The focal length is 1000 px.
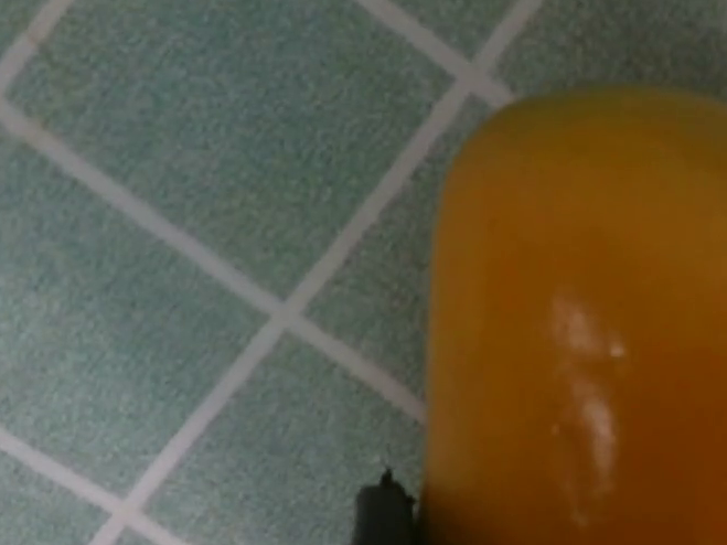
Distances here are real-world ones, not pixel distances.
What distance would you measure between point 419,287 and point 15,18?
0.219 feet

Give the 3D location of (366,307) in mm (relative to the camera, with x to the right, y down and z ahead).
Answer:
(0, 5, 146)

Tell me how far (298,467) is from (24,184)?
58 millimetres

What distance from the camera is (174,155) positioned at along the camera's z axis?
139 millimetres

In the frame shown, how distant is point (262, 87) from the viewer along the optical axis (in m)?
0.138

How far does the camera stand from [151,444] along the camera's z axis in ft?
0.489

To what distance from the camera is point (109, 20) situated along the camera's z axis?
0.134 metres

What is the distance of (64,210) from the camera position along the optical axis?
0.140 metres

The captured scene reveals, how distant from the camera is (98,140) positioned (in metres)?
0.138

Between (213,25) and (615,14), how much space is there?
5.4 centimetres

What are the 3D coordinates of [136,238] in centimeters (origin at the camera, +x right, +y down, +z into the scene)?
(-3.2, -0.5, 14.2)

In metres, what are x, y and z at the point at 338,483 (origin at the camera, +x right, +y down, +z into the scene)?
(-0.004, 0.033, 0.153)

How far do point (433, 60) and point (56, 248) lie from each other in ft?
0.194

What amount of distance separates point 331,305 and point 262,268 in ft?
0.038

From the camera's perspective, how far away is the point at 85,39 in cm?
13.5

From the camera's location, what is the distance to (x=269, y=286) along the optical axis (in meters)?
0.144

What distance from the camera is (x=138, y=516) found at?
0.152 meters

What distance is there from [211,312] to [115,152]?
2.6 centimetres
